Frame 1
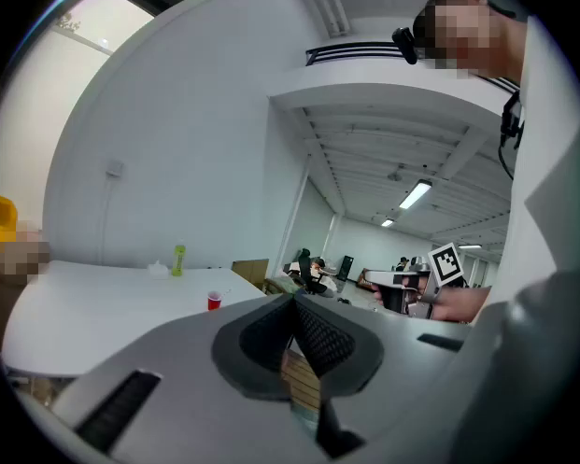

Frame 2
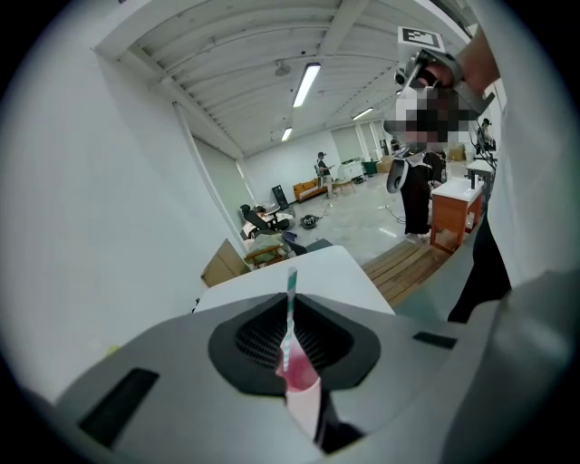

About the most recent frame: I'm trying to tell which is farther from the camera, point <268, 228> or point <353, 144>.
Point <353, 144>.
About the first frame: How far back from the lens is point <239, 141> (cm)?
99 centimetres.
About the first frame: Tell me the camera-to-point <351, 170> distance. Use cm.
246 centimetres.
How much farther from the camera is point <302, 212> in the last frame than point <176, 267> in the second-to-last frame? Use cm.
385 centimetres.
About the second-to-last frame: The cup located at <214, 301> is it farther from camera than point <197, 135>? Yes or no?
No.
